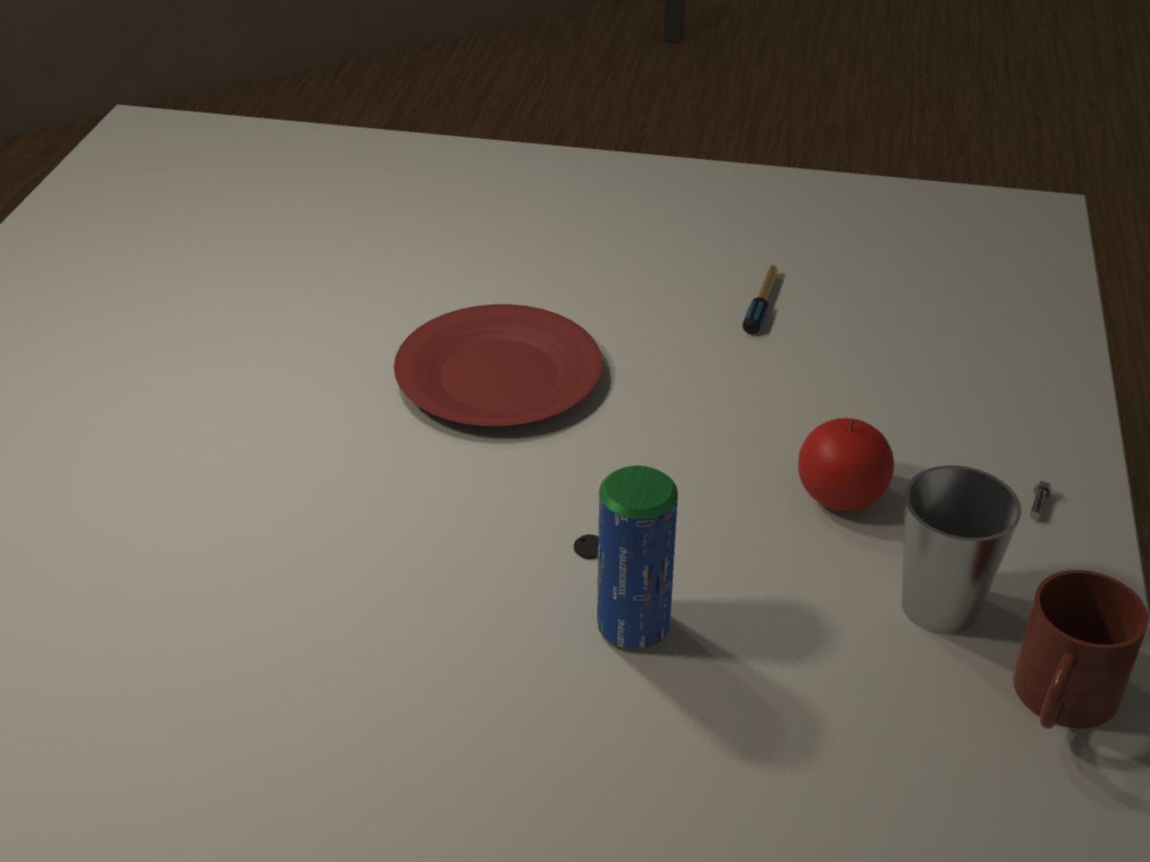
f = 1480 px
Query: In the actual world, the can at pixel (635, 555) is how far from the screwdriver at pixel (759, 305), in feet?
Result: 1.5 ft
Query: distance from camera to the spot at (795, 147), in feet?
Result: 10.9 ft
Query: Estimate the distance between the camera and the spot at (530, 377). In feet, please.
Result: 4.3 ft
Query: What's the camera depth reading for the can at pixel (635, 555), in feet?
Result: 3.3 ft
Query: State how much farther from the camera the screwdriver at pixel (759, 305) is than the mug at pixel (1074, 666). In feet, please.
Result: 1.4 ft
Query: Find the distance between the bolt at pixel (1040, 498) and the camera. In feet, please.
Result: 3.8 ft
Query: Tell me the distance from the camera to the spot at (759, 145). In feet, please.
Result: 10.9 ft
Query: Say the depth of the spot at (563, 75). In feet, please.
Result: 11.9 ft
